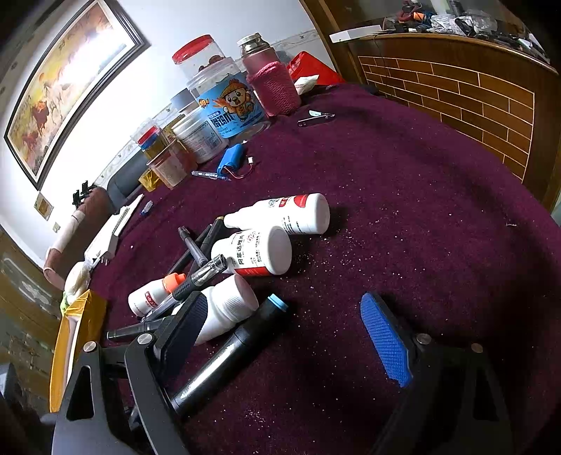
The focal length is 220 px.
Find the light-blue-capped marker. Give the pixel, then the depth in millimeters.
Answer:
(231, 354), 117 millimeters

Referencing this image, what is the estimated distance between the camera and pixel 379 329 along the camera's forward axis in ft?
0.277

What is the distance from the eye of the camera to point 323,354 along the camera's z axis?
107 mm

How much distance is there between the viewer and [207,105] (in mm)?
305

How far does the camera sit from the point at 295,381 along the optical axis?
0.336ft

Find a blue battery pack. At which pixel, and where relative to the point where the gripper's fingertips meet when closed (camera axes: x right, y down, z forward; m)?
[231, 158], offset (-0.076, -0.155, 0.173)

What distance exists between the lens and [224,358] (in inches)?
4.59

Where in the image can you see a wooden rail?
[456,98]

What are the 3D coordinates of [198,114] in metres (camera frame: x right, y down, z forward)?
(-0.159, -0.236, 0.344)

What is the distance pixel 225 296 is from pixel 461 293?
14.2cm

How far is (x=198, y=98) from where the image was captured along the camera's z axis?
0.978 ft

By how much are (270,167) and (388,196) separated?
0.520ft

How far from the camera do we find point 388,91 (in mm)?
787

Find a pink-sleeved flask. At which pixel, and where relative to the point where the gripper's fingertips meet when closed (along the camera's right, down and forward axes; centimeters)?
[274, 81], offset (-1.5, -32.1, 18.8)

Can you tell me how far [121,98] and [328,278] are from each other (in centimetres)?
195.4

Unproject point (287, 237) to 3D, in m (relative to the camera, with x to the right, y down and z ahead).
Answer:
(0.004, 0.000, 0.153)

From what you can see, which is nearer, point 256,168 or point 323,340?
point 323,340

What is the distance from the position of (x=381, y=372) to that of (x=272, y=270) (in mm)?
90

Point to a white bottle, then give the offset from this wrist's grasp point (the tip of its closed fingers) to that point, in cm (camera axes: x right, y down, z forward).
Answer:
[228, 308], offset (-3.4, 0.7, -0.6)

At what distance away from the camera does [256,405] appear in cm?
10.0

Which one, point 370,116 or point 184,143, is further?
point 184,143

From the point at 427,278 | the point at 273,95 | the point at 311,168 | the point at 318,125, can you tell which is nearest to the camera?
the point at 427,278
